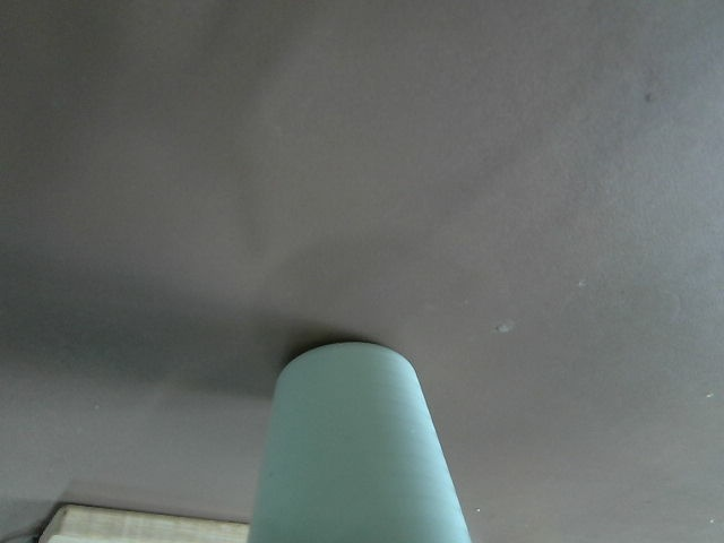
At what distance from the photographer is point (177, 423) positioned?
0.240m

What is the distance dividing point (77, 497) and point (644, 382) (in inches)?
12.04

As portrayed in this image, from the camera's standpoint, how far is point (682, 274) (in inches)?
7.52

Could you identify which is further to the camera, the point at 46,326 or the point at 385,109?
the point at 46,326

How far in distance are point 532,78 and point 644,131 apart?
0.129ft

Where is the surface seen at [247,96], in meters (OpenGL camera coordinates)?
(-0.028, 0.042, -0.126)

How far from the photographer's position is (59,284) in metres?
0.168

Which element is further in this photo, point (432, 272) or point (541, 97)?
point (432, 272)

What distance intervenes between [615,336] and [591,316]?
22 mm

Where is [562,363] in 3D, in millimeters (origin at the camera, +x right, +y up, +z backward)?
(88, -41, -230)

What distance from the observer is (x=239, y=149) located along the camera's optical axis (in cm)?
13.7

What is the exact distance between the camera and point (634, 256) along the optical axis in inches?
7.13

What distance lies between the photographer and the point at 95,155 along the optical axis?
5.28 inches

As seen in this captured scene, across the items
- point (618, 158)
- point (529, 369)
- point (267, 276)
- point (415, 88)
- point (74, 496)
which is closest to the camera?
point (415, 88)

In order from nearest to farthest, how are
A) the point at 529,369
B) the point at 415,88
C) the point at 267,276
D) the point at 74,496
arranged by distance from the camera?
the point at 415,88
the point at 267,276
the point at 529,369
the point at 74,496

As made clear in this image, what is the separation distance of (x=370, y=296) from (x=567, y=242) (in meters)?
0.069

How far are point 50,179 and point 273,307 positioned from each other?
78 mm

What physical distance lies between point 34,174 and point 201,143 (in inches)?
1.79

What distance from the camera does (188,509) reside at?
0.319 m

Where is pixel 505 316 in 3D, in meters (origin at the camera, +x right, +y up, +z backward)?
(0.054, -0.018, -0.200)

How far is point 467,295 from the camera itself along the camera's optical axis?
7.47 inches

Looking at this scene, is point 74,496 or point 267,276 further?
point 74,496

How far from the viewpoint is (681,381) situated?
252 mm
